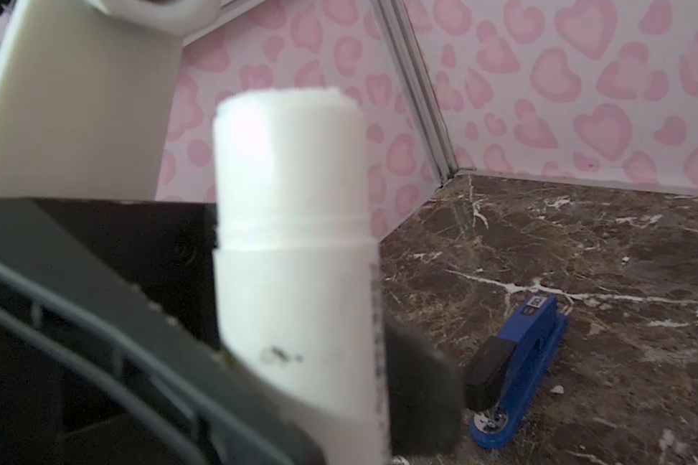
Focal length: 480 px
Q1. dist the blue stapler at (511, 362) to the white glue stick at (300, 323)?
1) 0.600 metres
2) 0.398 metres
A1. 2) 0.398 metres

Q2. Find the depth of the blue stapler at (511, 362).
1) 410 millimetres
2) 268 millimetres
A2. 1) 410 millimetres

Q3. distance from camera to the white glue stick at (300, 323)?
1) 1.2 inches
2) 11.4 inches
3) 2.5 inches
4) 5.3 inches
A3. 3) 2.5 inches

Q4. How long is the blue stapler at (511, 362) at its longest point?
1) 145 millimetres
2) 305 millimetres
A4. 1) 145 millimetres

